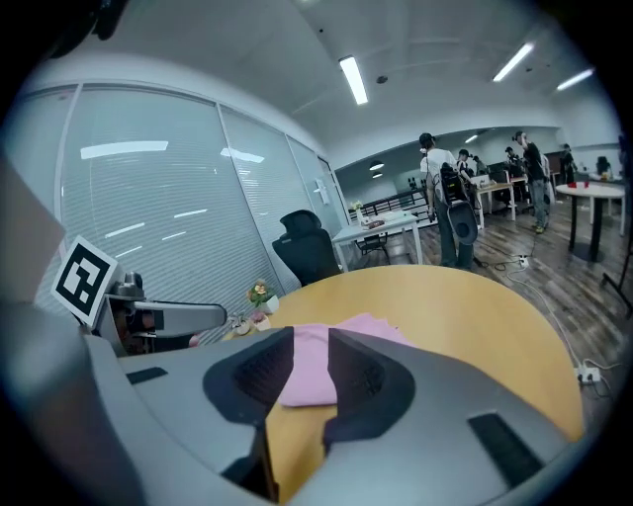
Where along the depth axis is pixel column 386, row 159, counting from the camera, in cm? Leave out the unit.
361.5

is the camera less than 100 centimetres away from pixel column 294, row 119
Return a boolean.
false

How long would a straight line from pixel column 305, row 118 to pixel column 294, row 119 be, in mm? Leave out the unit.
702

